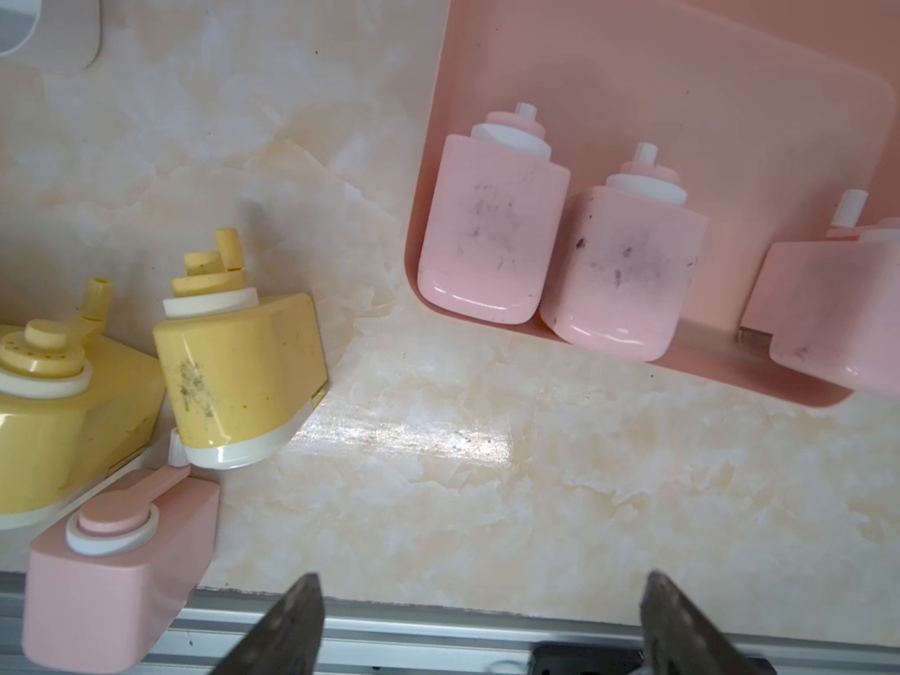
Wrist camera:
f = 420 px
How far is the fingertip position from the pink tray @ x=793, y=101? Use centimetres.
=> 30.0 cm
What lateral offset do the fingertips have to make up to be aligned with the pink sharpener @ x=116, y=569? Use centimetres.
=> left 17.5 cm
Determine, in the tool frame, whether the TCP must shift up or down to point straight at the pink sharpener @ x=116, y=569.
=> down
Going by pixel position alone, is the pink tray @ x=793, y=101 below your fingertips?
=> no
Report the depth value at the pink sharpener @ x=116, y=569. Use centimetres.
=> 20.0 cm
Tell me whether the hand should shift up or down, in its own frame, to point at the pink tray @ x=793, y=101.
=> up
